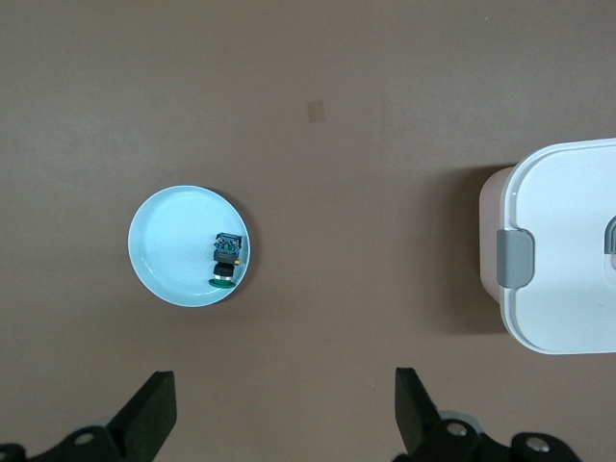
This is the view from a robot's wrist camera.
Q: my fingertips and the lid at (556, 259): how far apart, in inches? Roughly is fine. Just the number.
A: 14
